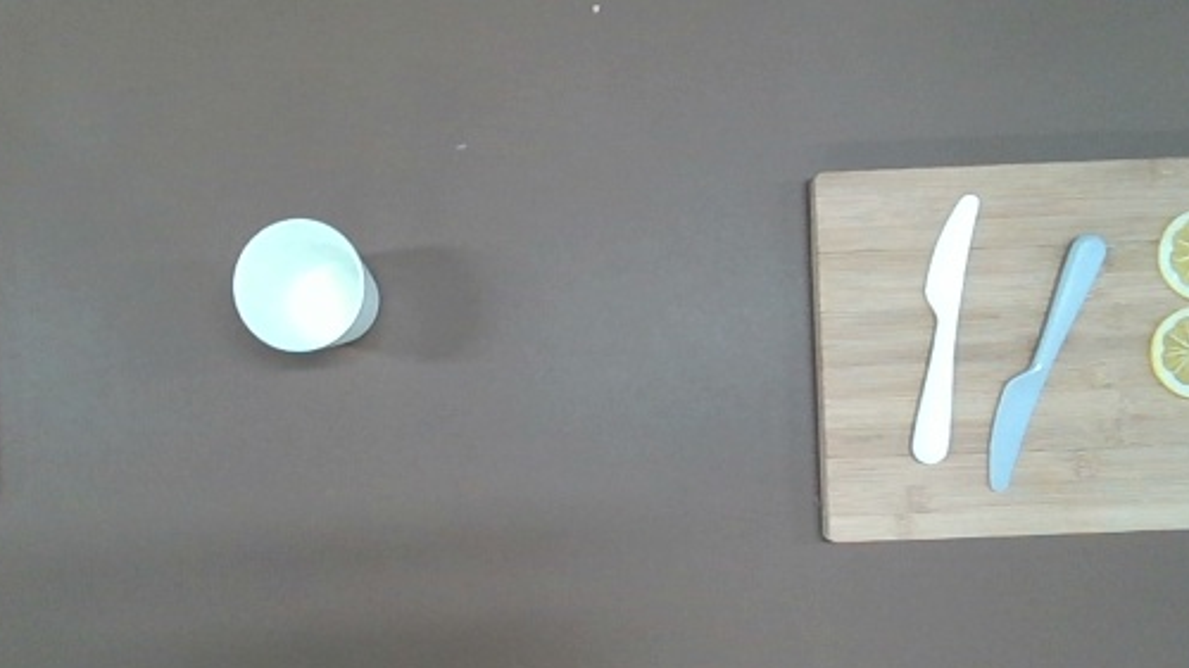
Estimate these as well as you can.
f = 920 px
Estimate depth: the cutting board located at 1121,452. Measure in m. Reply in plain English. In this image, the depth of the cutting board located at 1121,452 is roughly 0.587 meters.
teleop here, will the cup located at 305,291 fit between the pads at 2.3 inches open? No
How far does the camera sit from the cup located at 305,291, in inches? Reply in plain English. The distance from the camera to the cup located at 305,291 is 22.1 inches.
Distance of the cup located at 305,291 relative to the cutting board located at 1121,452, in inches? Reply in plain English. The vector from the cutting board located at 1121,452 to the cup located at 305,291 has a length of 20.7 inches.
